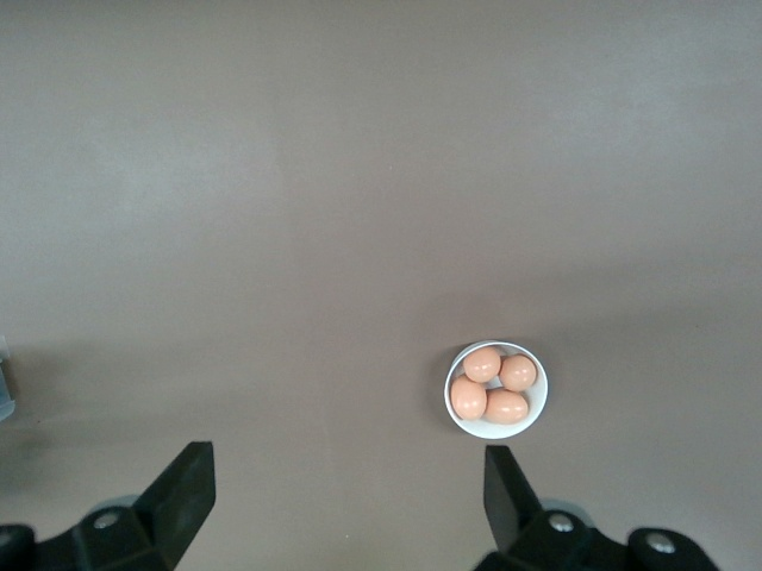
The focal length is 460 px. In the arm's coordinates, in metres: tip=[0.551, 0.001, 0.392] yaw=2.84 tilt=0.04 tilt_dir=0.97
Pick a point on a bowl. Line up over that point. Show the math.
Bowl: at (536, 395)
Going straight down, the gripper lands at: (375, 285)
Error right in the image ≈ 0.185 m
Error up in the image ≈ -0.126 m
Image right, in the arm's axes = (cos(yaw), sin(yaw)) = (cos(2.84), sin(2.84)) = (-0.955, 0.297)
Image up, in the arm's axes = (-sin(yaw), cos(yaw)) = (-0.297, -0.955)
Move = error right × image right + error up × image up = 0.185 × (-0.955, 0.297) + (-0.126) × (-0.297, -0.955) = (-0.139, 0.175) m
Target = tip + move = (0.551, 0.001) + (-0.139, 0.175) = (0.412, 0.176) m
Length of the move = √((-0.139)² + 0.175²) = 0.223 m
Lined up to begin with (within 0.02 m)? 0.223 ≥ 0.02, so no
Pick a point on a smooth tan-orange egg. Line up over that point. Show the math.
Smooth tan-orange egg: at (480, 363)
Going straight down, the gripper lands at: (375, 285)
Error right in the image ≈ 0.117 m
Error up in the image ≈ -0.083 m
Image right, in the arm's axes = (cos(yaw), sin(yaw)) = (cos(2.84), sin(2.84)) = (-0.955, 0.297)
Image up, in the arm's axes = (-sin(yaw), cos(yaw)) = (-0.297, -0.955)
Move = error right × image right + error up × image up = 0.117 × (-0.955, 0.297) + (-0.083) × (-0.297, -0.955) = (-0.087, 0.114) m
Target = tip + move = (0.551, 0.001) + (-0.087, 0.114) = (0.464, 0.115) m
Length of the move = √((-0.087)² + 0.114²) = 0.143 m
Lined up to begin with (within 0.02 m)? 0.143 ≥ 0.02, so no
